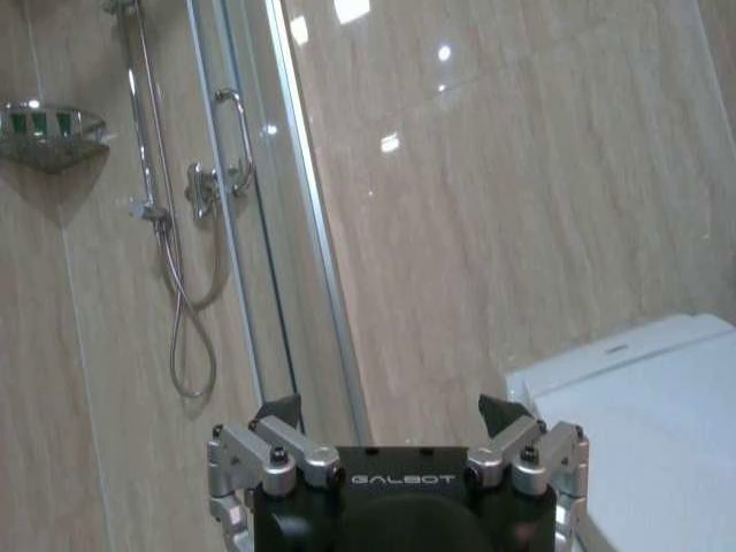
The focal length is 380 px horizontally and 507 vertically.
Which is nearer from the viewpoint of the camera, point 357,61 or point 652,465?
point 652,465

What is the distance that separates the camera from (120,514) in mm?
1047

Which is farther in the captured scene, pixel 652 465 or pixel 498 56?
pixel 498 56

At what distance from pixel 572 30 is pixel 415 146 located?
0.445 metres

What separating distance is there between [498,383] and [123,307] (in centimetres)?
105.4

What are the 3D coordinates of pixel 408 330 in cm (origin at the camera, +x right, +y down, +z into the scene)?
(10.2, 9.5, 95.2)

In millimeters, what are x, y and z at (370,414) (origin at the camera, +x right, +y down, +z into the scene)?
(4, 259, 959)

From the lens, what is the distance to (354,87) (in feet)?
3.253

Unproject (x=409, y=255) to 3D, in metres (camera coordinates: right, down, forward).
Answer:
(0.105, -0.049, 0.958)

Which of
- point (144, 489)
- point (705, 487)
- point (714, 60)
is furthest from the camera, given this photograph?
point (144, 489)

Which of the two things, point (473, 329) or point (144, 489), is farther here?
point (144, 489)

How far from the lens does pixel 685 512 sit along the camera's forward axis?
0.416 meters

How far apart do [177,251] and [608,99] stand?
3.875 feet

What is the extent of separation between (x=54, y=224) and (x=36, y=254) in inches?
3.83

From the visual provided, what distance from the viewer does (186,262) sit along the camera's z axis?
1.045 metres

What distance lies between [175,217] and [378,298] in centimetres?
61.1

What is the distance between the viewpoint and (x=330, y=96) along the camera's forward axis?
1001mm

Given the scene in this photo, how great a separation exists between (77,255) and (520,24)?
133.8 cm

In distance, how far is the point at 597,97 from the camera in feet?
2.983

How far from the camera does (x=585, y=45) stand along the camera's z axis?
0.915 metres

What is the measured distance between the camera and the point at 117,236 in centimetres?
107.8

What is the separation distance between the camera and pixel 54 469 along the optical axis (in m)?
0.954

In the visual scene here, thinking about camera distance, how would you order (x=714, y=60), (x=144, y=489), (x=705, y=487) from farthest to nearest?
(x=144, y=489), (x=714, y=60), (x=705, y=487)
